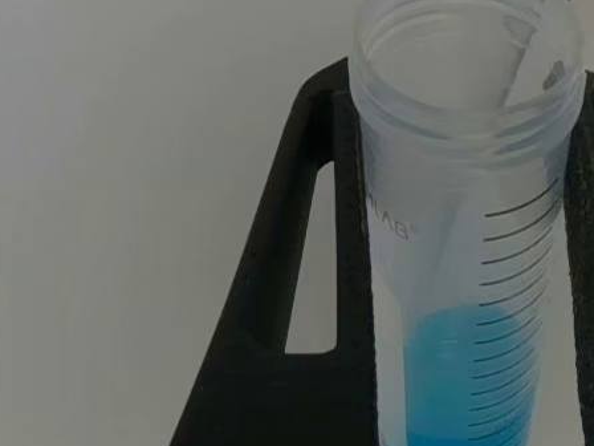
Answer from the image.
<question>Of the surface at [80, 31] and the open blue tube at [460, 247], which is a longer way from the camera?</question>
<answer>the surface at [80, 31]</answer>
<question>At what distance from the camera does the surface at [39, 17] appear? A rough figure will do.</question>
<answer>around 304mm</answer>
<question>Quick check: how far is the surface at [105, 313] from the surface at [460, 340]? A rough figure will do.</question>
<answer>around 238mm</answer>
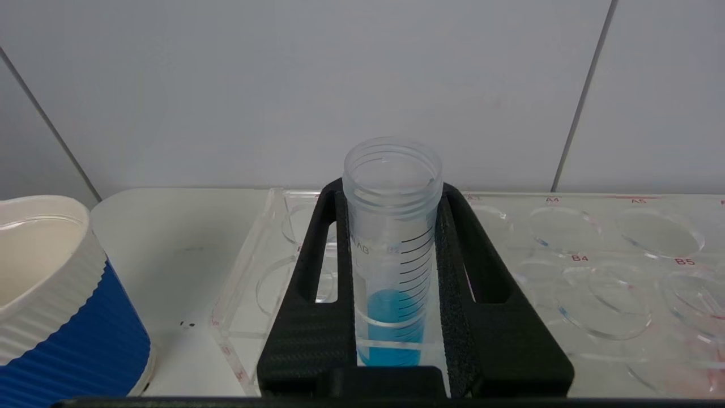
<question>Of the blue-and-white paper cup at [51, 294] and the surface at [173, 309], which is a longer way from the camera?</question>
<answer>the surface at [173, 309]</answer>
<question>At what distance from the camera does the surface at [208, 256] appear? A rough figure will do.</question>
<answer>around 287mm</answer>
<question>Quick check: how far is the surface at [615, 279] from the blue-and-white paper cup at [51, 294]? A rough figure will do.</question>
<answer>around 304mm</answer>
